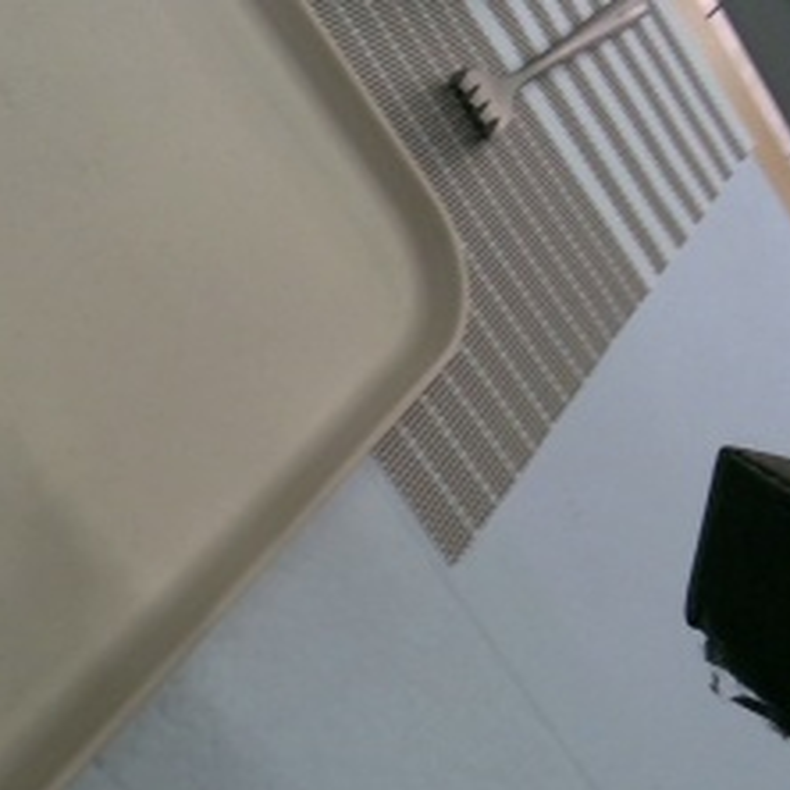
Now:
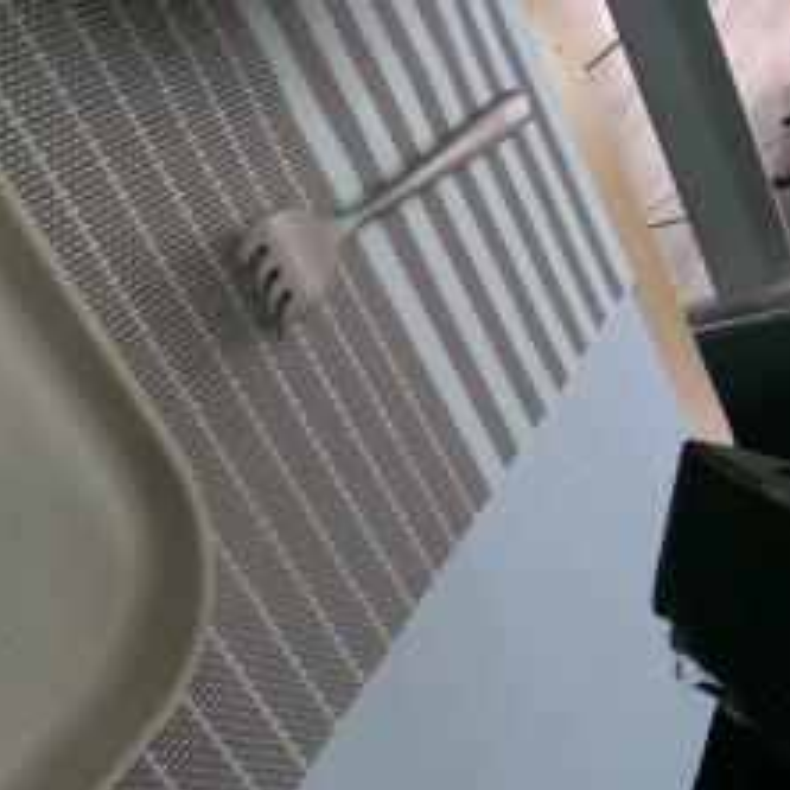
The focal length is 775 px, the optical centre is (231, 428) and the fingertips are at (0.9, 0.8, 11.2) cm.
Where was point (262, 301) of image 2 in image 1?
[471, 125]
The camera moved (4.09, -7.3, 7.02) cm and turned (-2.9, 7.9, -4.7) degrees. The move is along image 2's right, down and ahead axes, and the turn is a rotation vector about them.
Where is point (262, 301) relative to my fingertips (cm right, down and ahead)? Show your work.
Match in image 1: (471, 125)
Lens distortion: small
Without the rotation = (471, 125) rotated by (2.9, -7.9, 4.7) degrees = (387, 107)
Parallax in y = 107 - 301 = -194 px
Pixels from centre = 107 - 428 = -321 px
Depth = (focal length * move down - pixels from centre * move ahead) / parallax = (775 * (-7.3) - (-321) * 7.02) / (-194) = (-5657.5 - (-2253.42)) / (-194) = -3404.08 / (-194) = 17.5 cm
Right of the camera = (x - centre x) * depth / focal length = (262 - 231) * 17.5 / 775 = 0.7 cm
Down from the camera = (y - centre y) * depth / focal length = (301 - 428) * 17.5 / 775 = -2.9 cm
Offset = (right, down, depth) - fingertips = (0.7, -2.9, 17.5) - (0.9, 0.8, 11.2) = (-0.2, -3.7, 6.3) cm
Between the fingers? no
